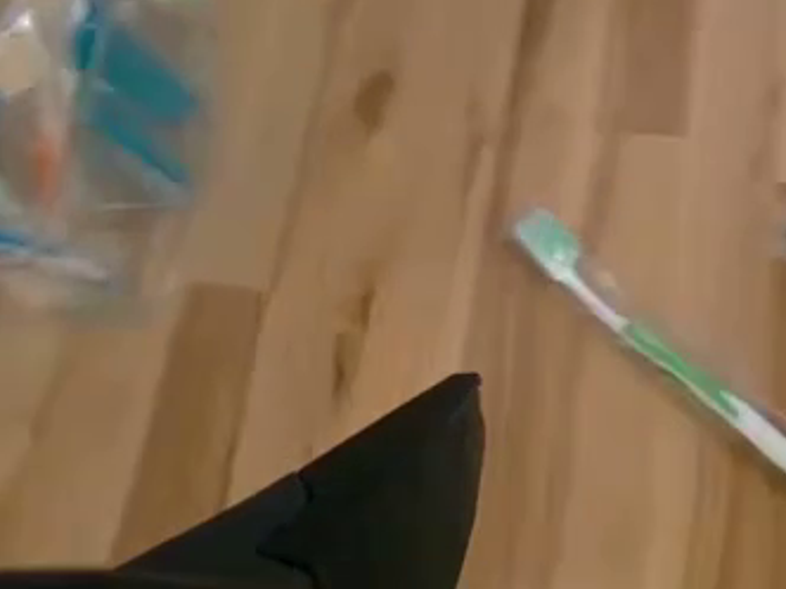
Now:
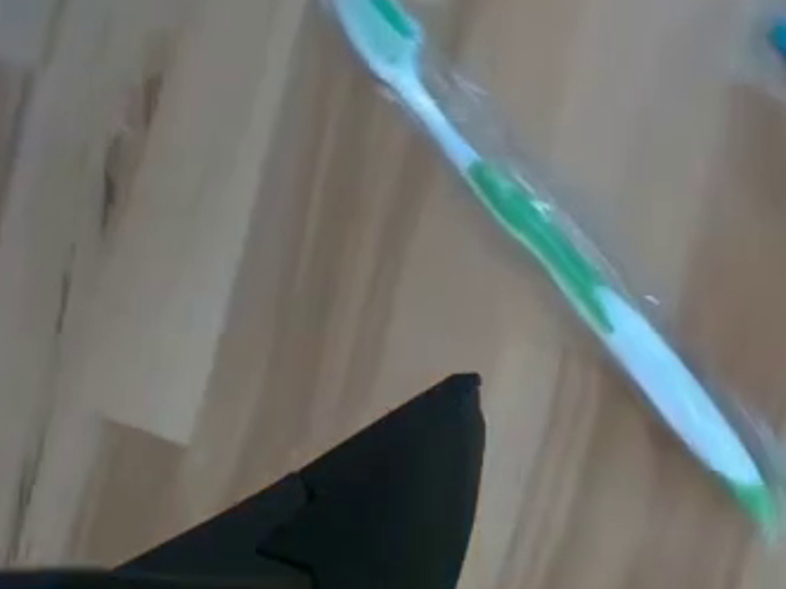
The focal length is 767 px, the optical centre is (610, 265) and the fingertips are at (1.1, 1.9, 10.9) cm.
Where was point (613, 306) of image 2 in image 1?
[733, 401]
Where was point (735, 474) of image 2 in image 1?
out of view
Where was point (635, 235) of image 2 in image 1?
[735, 357]
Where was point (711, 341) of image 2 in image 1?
out of view
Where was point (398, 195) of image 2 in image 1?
[567, 355]
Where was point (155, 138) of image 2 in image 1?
[372, 332]
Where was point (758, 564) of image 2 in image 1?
out of view
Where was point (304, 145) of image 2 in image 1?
[497, 328]
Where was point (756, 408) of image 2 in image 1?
out of view
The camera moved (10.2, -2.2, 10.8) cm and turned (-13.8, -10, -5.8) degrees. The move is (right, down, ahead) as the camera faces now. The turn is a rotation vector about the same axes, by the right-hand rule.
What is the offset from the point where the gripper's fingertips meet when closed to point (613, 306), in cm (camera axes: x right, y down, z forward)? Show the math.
Match in image 1: (733, 401)
Lens distortion: small
With the camera's turn undone = (733, 401) rotated by (13.8, 10, 5.8) degrees = (867, 235)
Shift in x = 867 - 613 = 254 px
Pixels from centre = 867 - 610 = 257 px
Depth = (focal length * move right - pixels from centre * move ahead) / shift = (767 * 10.2 - 257 * 10.8) / 254 = (7823.4 - 2775.6) / 254 = 5047.8 / 254 = 19.9 cm
Right of the camera = (x - centre x) * depth / focal length = (613 - 610) * 19.9 / 767 = 0.1 cm
Down from the camera = (y - centre y) * depth / focal length = (306 - 265) * 19.9 / 767 = 1.1 cm
From the fingertips = (right, down, depth) - fingertips = (0.1, 1.1, 19.9) - (1.1, 1.9, 10.9) = (-1.0, -0.8, 9.0) cm
Between the fingers? no
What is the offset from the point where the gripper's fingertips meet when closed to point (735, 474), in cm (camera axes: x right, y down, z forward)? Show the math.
Match in image 1: out of view, so can't triangulate
Depth by eye ~ 19.0 cm
Right of the camera = (x - centre x) * depth / focal length = (735 - 610) * 19.0 / 767 = 3.1 cm
Down from the camera = (y - centre y) * depth / focal length = (474 - 265) * 19.0 / 767 = 5.2 cm
From the fingertips = (right, down, depth) - fingertips = (3.1, 5.2, 19.0) - (1.1, 1.9, 10.9) = (2.0, 3.3, 8.1) cm
Between the fingers? no
